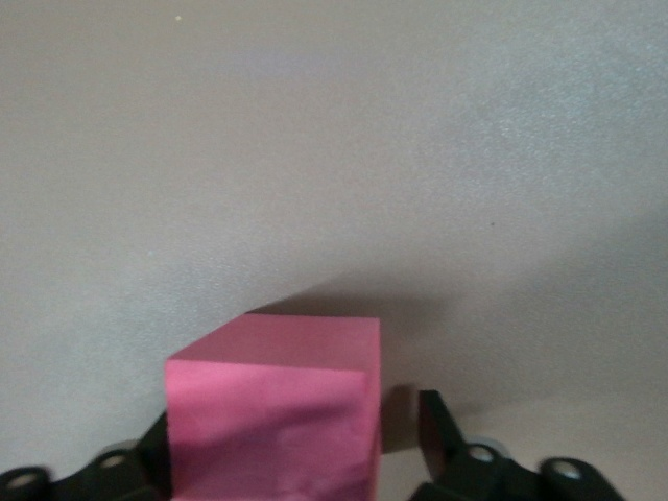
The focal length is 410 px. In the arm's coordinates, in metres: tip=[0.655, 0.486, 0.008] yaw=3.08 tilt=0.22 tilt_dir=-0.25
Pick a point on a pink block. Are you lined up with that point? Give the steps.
Pink block: pixel (275, 396)
Where the gripper would land: (309, 399)
Error right in the picture ≈ 0.006 m (as if seen from straight overhead; perspective puts the point's pixel left of the landing spot)
Error up in the picture ≈ 0.025 m
Picture right, in the arm's axes = (cos(yaw), sin(yaw)) = (cos(3.08), sin(3.08)) = (-0.998, 0.062)
Picture up, in the arm's axes = (-sin(yaw), cos(yaw)) = (-0.062, -0.998)
Move = error right · picture right + error up · picture up = 0.006 · (-0.998, 0.062) + 0.025 · (-0.062, -0.998) = (-0.008, -0.025) m
New position = tip + move = (0.655, 0.486) + (-0.008, -0.025) = (0.647, 0.461) m
Distance to move = √((-0.008)² + (-0.025)²) = 0.026 m
Lined up (within 0.02 m)? 0.026 ≥ 0.02, so no
